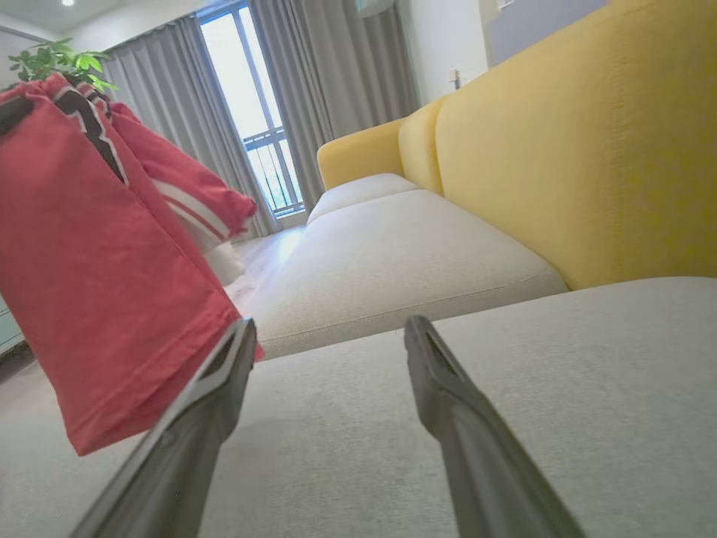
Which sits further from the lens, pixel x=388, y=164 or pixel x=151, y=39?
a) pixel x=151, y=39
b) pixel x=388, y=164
a
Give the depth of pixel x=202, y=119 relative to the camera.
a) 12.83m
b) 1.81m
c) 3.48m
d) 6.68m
c
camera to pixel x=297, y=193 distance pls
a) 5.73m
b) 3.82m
b
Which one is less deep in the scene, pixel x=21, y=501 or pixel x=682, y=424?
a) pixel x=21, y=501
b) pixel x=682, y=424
b
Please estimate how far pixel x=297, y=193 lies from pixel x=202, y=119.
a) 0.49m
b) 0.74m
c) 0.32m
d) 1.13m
d
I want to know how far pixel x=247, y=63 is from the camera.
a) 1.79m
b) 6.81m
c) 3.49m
c
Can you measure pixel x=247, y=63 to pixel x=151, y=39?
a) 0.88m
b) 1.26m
a
